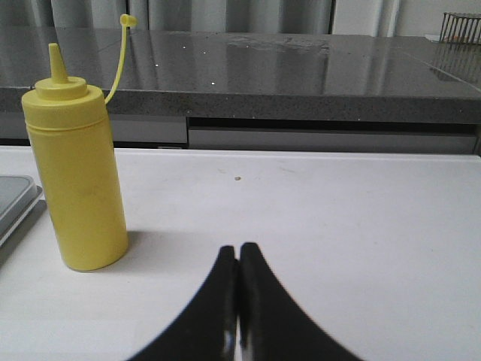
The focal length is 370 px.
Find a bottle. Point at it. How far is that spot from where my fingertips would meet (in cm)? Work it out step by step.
Where the fingertips would meet: at (247, 273), depth ~ 11.7 cm
Bottle: at (68, 122), depth ~ 28.4 cm
Forward = object depth - fingertip depth = 28.4 - 11.7 = 16.7 cm
Right of the fingertips ~ -13.3 cm
Down from the fingertips ~ -7.0 cm
Straight-line distance = sqrt(forward**2 + right**2 + down**2) = sqrt(16.7**2 + (-13.3)**2 + (-7.0)**2) = 22.5 cm
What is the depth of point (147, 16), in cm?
107.7
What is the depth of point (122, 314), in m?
0.311
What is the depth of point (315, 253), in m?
0.381
